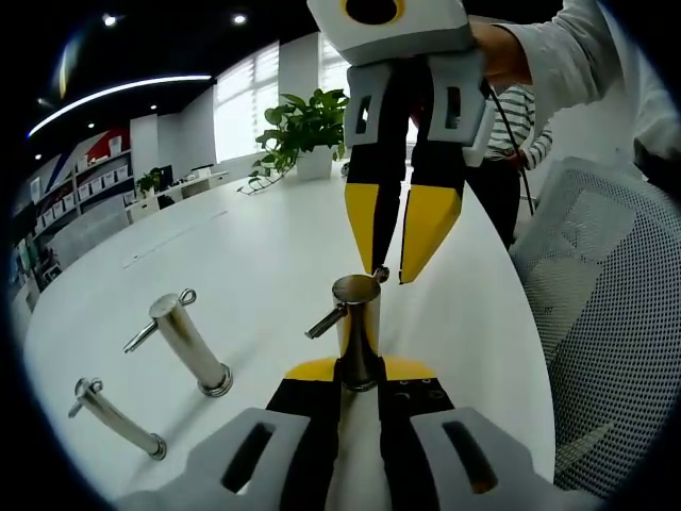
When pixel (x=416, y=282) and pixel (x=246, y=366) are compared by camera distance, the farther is pixel (x=416, y=282).
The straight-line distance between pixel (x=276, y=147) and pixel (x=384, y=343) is 30.7 inches.
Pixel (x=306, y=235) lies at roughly 12.1 inches from the camera.
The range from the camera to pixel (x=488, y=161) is 28.9 inches.
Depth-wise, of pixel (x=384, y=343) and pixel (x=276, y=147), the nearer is pixel (x=384, y=343).
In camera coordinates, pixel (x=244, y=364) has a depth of 4.9 inches.
